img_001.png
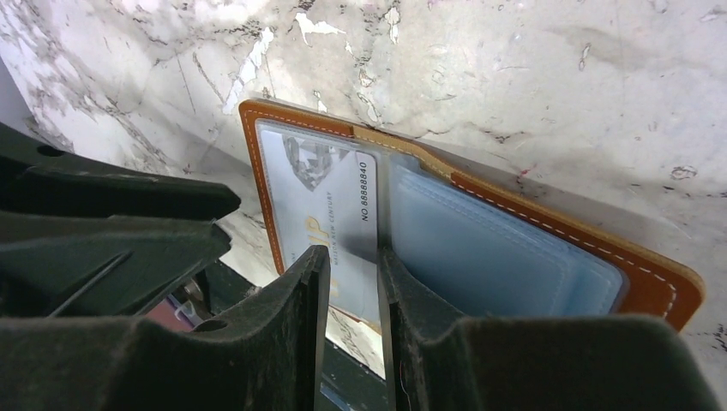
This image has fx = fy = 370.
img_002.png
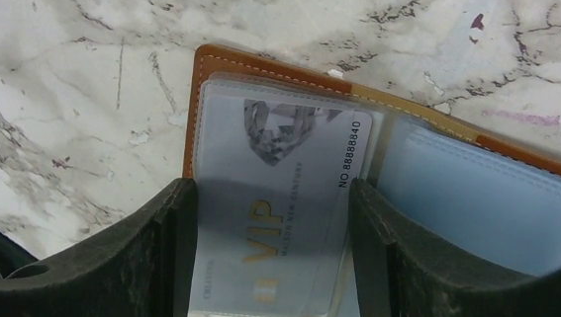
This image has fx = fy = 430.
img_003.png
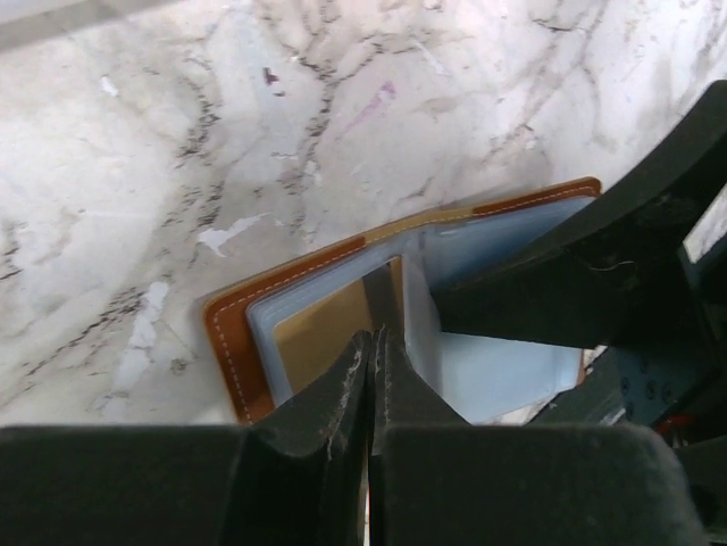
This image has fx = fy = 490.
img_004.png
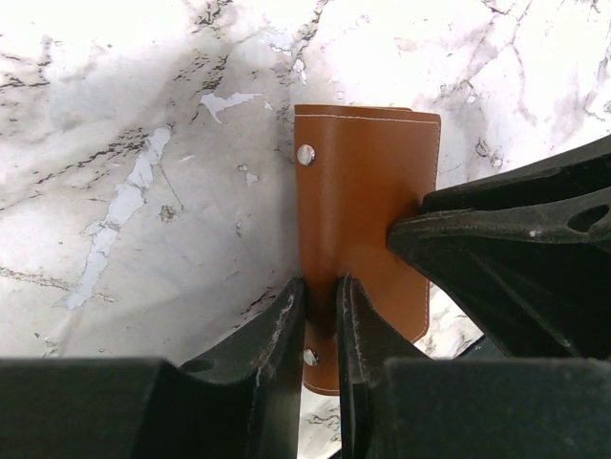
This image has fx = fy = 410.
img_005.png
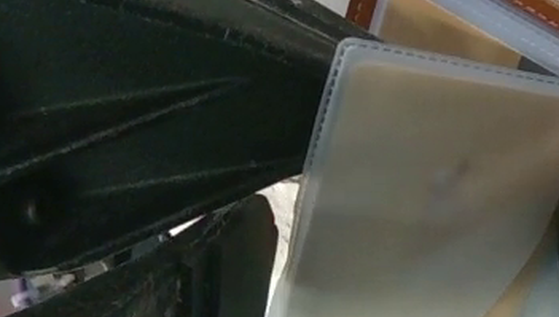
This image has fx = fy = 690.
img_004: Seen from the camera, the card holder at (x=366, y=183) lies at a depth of 14.6 centimetres.
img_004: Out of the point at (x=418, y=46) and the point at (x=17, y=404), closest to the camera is the point at (x=17, y=404).
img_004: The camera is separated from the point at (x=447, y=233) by 13.4 centimetres.
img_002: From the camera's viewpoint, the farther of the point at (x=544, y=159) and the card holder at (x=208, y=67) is the card holder at (x=208, y=67).
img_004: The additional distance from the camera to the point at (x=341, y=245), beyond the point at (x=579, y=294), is 4.1 centimetres.
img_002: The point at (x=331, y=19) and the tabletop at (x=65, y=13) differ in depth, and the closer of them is the point at (x=331, y=19).
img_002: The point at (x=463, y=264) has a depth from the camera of 7.6 centimetres.
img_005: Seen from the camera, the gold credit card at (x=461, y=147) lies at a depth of 12.3 centimetres.
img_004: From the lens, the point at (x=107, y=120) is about 12.3 centimetres away.
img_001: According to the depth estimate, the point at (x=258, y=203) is 20.0 centimetres from the camera.
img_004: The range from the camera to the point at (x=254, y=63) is 14.2 centimetres.
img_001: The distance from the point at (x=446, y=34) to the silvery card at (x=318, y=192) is 7.7 centimetres.
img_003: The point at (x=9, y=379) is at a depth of 12.3 centimetres.
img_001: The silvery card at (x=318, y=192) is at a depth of 14.9 centimetres.
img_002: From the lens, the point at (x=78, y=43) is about 18.7 centimetres away.
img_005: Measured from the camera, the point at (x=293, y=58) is 11.9 centimetres away.
